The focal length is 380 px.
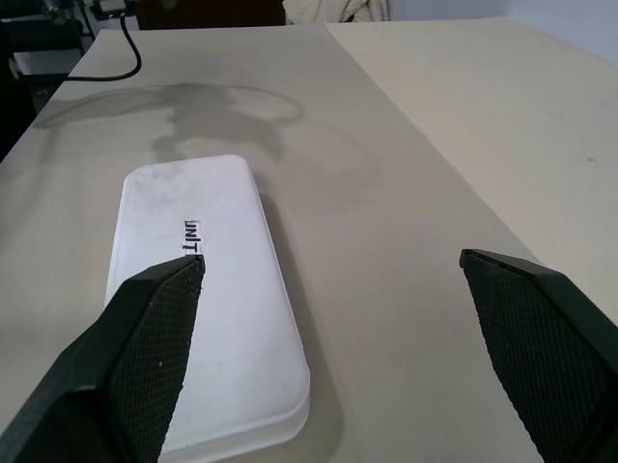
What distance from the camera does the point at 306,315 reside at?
19.5cm

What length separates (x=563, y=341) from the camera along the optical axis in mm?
64

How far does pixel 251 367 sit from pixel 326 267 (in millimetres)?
85

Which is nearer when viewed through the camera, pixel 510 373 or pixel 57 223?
pixel 510 373

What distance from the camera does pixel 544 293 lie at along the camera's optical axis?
70 mm

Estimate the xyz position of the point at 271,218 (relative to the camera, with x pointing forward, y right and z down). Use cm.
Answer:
(25.4, -2.1, -0.9)

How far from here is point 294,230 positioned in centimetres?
24.5

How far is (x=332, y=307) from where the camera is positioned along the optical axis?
0.199m

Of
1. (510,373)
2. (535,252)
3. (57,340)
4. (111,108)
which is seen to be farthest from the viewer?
(111,108)

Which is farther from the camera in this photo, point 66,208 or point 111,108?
point 111,108

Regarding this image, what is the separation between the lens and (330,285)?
8.23 inches

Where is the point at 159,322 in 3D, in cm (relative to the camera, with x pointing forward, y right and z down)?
(7.1, -2.7, 1.7)

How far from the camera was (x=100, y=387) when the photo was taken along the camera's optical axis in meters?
0.055

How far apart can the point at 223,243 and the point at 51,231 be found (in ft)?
0.415

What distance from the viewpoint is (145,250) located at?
195 mm

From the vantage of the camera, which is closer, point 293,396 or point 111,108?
point 293,396

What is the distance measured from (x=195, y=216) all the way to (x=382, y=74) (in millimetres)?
366

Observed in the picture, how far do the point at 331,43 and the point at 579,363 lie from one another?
60.7 centimetres

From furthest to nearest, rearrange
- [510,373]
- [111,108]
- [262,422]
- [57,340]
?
[111,108] → [57,340] → [262,422] → [510,373]

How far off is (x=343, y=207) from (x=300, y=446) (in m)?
0.154

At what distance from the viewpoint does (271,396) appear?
141mm

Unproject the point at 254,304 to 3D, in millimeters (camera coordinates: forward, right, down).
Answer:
(172, -22, 32)

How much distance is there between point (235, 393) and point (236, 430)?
13mm
